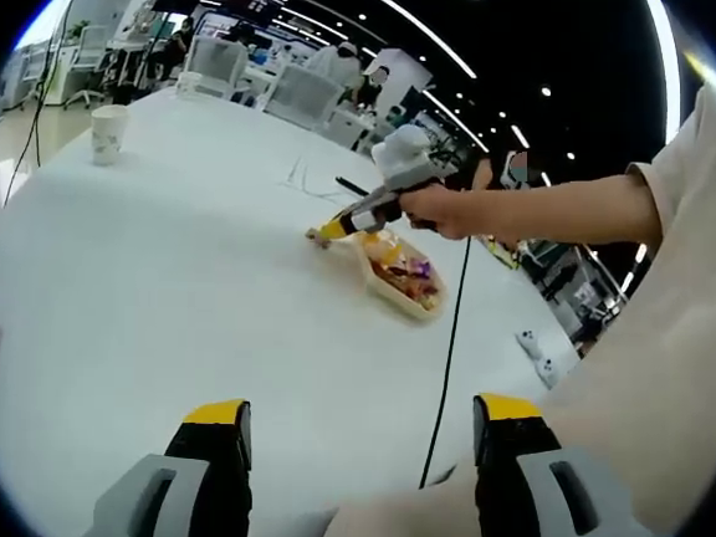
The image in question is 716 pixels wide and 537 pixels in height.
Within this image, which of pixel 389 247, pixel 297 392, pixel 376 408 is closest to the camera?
pixel 297 392

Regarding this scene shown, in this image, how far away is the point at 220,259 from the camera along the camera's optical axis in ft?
0.921

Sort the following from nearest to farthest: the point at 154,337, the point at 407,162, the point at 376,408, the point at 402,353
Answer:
the point at 154,337
the point at 376,408
the point at 407,162
the point at 402,353

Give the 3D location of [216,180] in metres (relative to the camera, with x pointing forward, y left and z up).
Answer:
(0.385, 0.239, 0.151)

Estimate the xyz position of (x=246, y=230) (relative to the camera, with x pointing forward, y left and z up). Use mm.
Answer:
(344, 155, 54)

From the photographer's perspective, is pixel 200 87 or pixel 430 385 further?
pixel 200 87

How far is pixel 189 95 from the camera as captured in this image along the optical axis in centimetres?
62.3

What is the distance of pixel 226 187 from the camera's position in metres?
0.388

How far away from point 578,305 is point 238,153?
5811 mm

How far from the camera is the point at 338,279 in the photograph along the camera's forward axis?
38.5cm

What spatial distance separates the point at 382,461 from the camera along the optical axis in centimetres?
20.8

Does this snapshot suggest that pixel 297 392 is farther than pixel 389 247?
No

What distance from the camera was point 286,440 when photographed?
0.181 metres

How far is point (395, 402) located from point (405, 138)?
1.020 ft

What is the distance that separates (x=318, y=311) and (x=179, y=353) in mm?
173

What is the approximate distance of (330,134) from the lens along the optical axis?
8.852ft

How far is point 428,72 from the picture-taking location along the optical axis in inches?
182.90

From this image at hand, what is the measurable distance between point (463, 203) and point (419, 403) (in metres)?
0.253

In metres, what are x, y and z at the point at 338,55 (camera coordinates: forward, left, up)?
(1.675, 0.160, 1.795)

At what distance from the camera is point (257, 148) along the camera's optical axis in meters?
0.573

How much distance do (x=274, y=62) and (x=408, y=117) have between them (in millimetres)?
3254

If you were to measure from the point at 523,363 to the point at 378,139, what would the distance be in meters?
2.982

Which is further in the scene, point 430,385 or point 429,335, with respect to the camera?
point 429,335
